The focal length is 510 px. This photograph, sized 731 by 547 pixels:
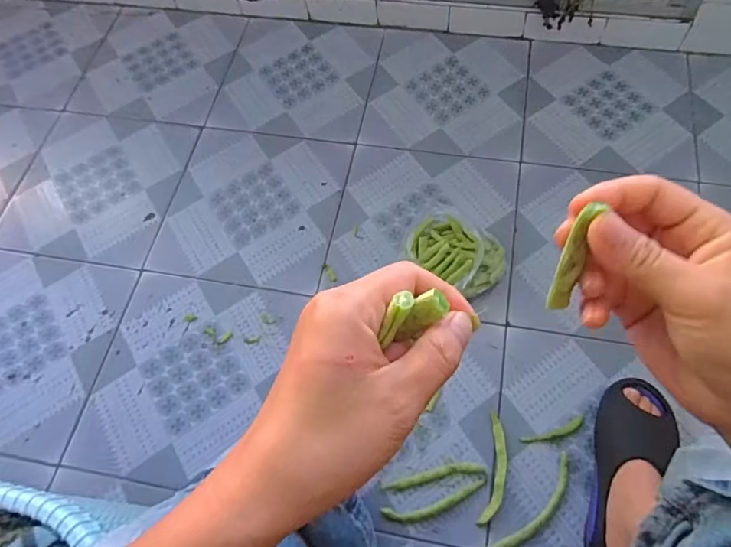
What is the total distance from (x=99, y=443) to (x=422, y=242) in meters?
0.549

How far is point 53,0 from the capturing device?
3.733 feet

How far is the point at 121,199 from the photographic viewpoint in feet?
3.066

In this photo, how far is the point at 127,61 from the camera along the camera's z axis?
1.060 m

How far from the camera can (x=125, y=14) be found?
1.118 meters

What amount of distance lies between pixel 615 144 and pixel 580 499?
57.7cm

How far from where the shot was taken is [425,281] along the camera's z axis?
236 mm

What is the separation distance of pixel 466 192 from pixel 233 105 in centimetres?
48.2

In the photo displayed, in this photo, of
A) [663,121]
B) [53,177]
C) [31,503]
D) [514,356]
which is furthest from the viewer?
[53,177]

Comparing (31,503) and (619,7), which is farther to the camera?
(619,7)

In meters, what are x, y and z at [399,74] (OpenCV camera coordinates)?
(0.069, -0.393, 0.973)

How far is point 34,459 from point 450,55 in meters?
0.963

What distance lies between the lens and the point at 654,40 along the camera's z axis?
90.3cm

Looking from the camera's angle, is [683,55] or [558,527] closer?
[558,527]

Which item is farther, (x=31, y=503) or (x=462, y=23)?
(x=462, y=23)

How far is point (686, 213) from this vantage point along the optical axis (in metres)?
0.224

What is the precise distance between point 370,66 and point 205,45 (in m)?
0.353

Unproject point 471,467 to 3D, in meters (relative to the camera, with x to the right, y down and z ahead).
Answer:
(0.147, 0.259, 0.712)

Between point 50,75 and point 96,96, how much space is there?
127 millimetres

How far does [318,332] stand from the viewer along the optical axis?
21.2 cm

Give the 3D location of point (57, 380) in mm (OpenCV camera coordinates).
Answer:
(-461, 157, 827)

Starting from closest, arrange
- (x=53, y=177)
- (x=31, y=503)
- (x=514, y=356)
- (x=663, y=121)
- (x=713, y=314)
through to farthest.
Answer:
(x=713, y=314)
(x=31, y=503)
(x=514, y=356)
(x=663, y=121)
(x=53, y=177)

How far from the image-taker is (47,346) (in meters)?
0.847
